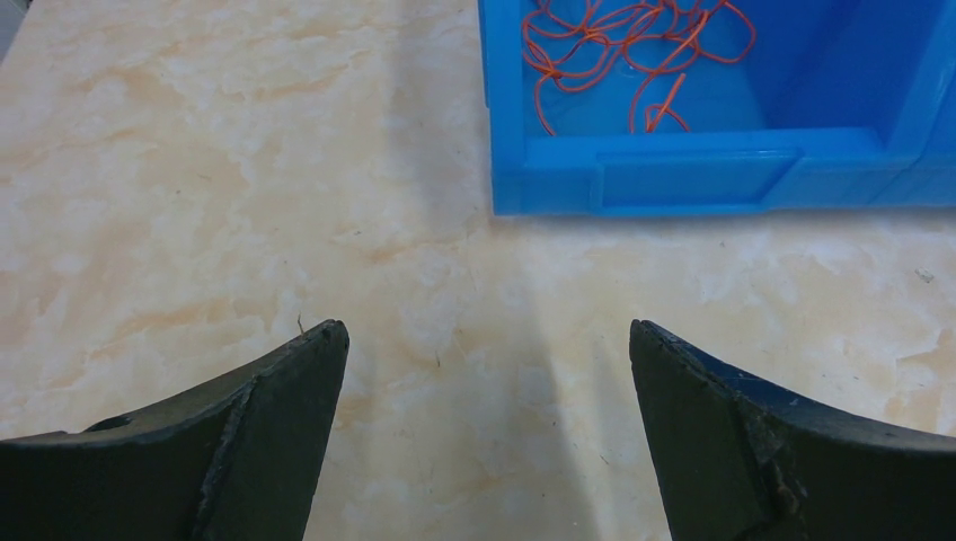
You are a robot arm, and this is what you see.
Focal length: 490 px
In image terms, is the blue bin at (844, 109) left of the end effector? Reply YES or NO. NO
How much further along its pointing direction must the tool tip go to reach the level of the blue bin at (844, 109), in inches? 3.5 in forward.
